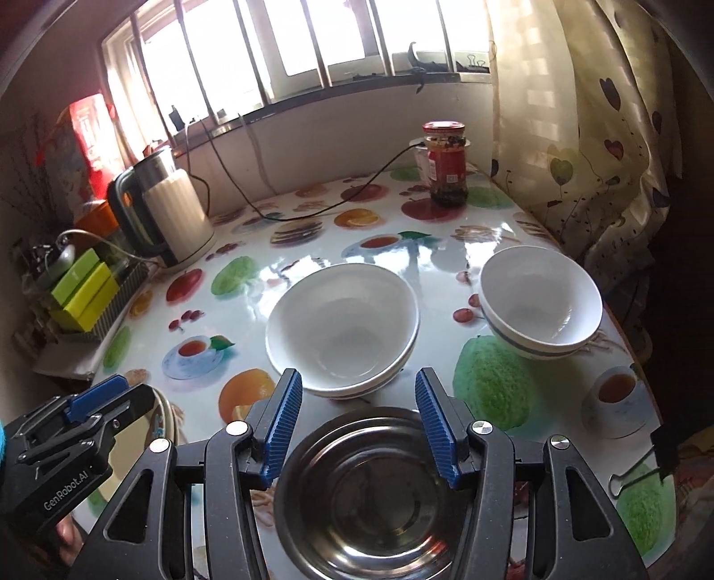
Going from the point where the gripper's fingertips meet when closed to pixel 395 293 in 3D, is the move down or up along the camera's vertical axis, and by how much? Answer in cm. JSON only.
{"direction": "up", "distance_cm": 4.3}

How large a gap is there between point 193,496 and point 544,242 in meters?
0.494

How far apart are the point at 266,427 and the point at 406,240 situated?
12.84 inches

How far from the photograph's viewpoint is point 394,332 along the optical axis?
0.205 meters

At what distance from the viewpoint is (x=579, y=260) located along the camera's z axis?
1.305 ft

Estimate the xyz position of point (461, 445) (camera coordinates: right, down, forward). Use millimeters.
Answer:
(31, 42, 69)

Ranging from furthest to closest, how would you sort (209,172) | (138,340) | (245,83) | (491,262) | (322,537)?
1. (209,172)
2. (245,83)
3. (138,340)
4. (491,262)
5. (322,537)

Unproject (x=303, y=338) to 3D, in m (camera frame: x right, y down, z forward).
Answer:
(-0.042, 0.029, 0.215)

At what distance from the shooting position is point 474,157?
0.543 m

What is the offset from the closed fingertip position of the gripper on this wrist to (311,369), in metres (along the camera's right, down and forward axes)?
(-0.036, 0.015, 0.077)

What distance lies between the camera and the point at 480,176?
48.7cm

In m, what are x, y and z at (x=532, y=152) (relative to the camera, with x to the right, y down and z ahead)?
(0.332, -0.284, 0.381)

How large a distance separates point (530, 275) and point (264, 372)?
272 mm

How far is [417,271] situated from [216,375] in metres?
0.258

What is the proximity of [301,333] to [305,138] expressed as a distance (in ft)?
1.679

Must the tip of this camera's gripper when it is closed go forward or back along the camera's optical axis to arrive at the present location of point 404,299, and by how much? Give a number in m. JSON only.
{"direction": "forward", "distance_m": 0.067}

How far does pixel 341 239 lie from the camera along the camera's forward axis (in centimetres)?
40.1

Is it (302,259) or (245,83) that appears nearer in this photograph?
(302,259)

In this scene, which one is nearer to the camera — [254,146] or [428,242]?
[428,242]

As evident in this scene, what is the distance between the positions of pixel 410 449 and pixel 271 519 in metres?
0.123

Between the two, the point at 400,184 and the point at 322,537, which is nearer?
the point at 322,537

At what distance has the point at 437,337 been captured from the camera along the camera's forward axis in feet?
0.806

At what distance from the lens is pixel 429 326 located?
25.6 cm

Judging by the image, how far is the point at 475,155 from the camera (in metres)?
0.539

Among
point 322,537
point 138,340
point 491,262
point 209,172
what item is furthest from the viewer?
point 209,172

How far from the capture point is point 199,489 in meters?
0.175

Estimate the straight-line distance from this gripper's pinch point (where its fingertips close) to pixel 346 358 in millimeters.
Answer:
92
